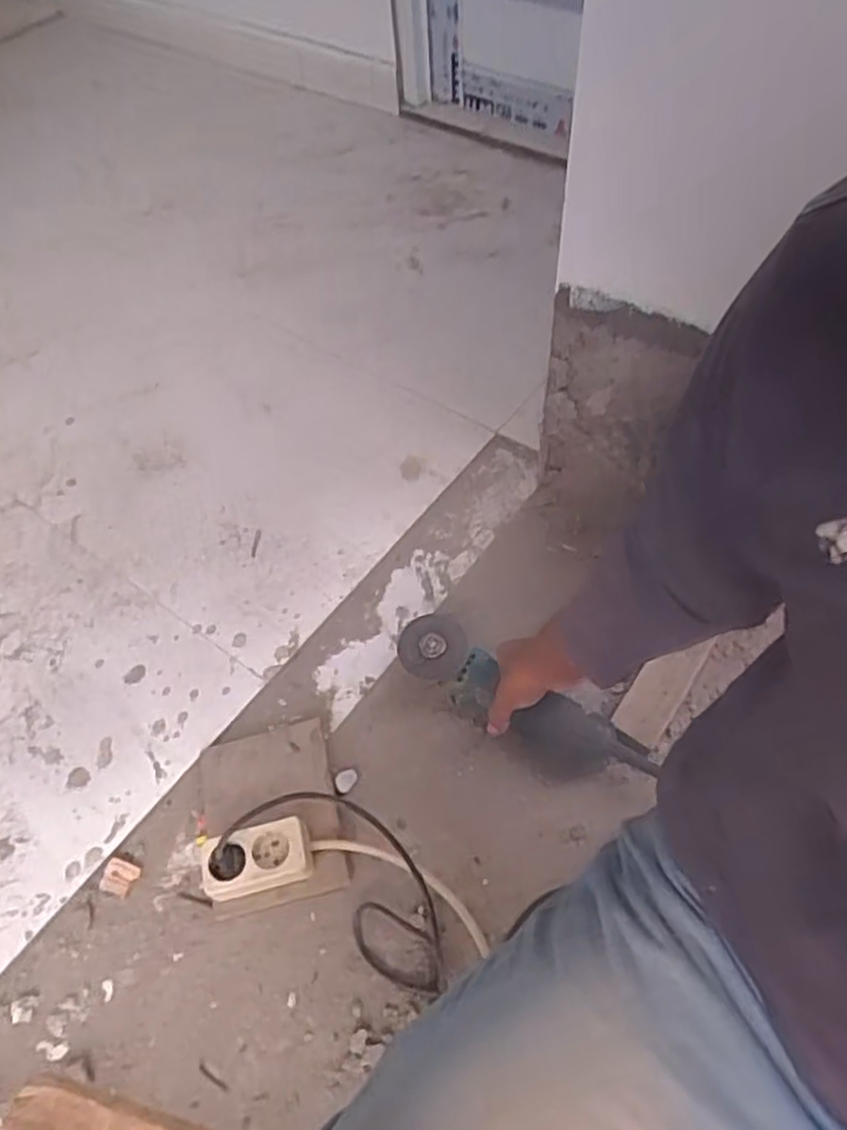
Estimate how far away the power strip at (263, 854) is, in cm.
76.1
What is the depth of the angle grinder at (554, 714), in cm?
84.6
